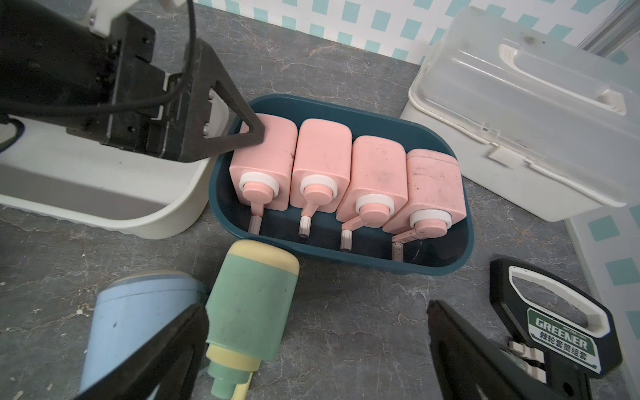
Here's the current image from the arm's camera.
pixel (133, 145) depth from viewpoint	0.131 meters
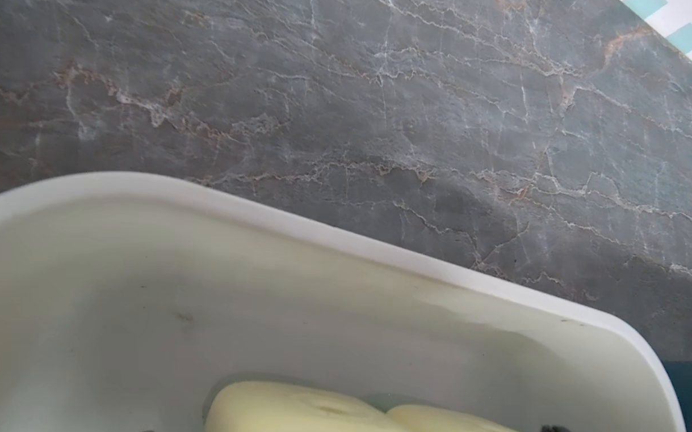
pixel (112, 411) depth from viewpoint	0.125 meters
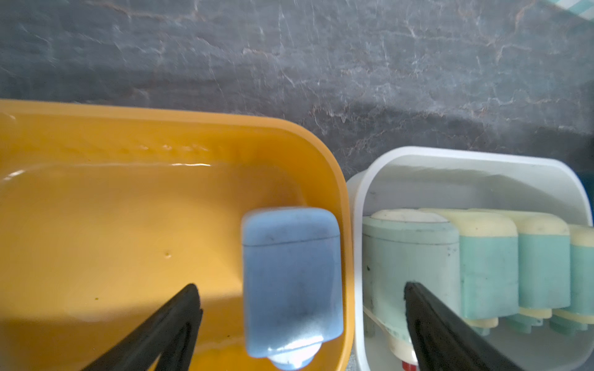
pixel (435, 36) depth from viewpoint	0.249 meters
